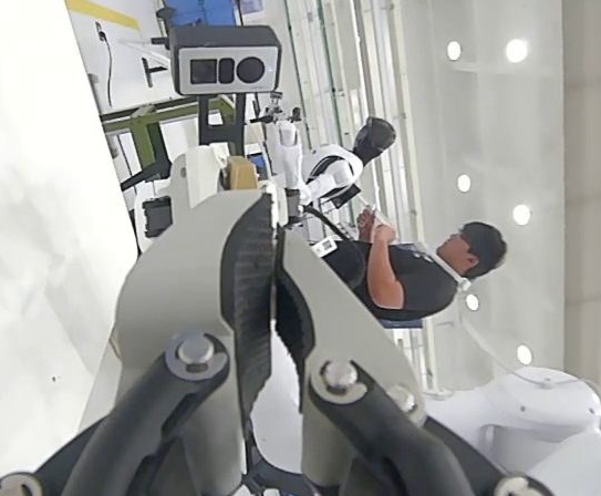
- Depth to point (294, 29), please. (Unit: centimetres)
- 551.8 cm
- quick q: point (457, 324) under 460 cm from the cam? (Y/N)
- N
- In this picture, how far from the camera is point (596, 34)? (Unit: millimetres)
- 3544 mm
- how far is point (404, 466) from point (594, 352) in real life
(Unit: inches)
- 193.0 in
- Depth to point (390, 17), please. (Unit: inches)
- 212.5 in
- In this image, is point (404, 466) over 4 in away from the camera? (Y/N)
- N
